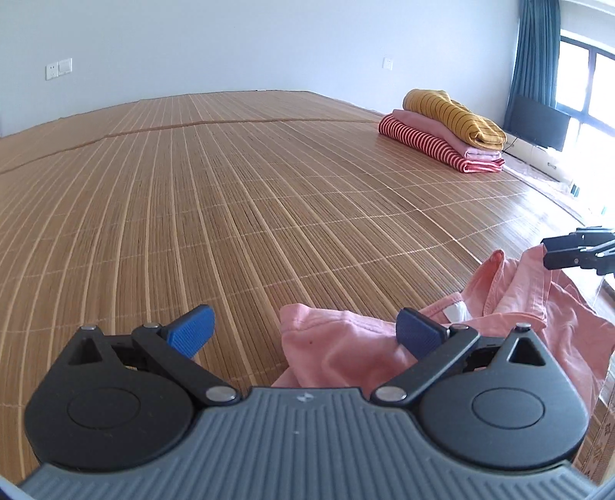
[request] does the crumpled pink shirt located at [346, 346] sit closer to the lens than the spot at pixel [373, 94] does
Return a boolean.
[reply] True
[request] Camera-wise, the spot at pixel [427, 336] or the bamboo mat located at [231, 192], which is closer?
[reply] The spot at pixel [427, 336]
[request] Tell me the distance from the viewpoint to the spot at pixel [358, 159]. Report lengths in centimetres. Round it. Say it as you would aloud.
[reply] Forty-eight centimetres
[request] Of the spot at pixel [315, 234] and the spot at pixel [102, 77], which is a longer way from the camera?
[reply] The spot at pixel [102, 77]
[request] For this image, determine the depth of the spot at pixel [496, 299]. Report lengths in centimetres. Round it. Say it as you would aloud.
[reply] Seventeen centimetres
